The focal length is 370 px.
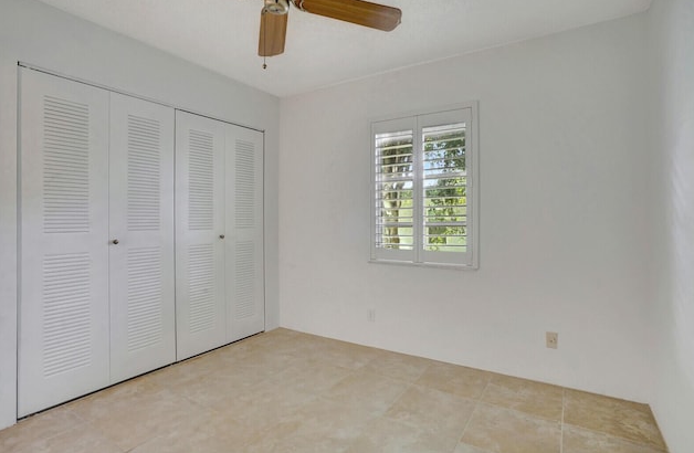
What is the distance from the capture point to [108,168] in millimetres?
2569

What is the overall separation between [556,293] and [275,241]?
2.62 m

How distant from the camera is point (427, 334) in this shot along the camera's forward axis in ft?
10.1

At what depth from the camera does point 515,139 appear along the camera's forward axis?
106 inches

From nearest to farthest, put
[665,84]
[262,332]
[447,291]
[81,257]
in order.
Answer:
[665,84] < [81,257] < [447,291] < [262,332]

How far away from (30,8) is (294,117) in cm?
214

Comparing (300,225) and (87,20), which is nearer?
(87,20)

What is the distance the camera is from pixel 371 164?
11.0ft

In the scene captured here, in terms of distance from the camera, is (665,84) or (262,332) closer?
(665,84)

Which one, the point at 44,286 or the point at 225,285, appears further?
the point at 225,285

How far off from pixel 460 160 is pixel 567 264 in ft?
3.46

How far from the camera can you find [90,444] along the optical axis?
192cm

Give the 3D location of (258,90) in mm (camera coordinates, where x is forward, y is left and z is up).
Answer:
(3706, 888, 1364)

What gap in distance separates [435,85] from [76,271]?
2931 millimetres

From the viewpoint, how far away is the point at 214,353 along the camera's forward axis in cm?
325

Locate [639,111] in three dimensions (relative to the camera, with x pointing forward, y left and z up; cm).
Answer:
(230, -182, 72)

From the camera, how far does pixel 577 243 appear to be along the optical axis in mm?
2491

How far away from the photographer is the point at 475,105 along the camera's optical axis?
111 inches

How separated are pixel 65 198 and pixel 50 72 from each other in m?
0.78

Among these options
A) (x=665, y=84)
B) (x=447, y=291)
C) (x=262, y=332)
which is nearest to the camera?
(x=665, y=84)

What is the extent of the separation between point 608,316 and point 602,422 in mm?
658

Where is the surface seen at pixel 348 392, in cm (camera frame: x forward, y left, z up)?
(249, -1, -112)

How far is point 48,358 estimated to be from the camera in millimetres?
2279
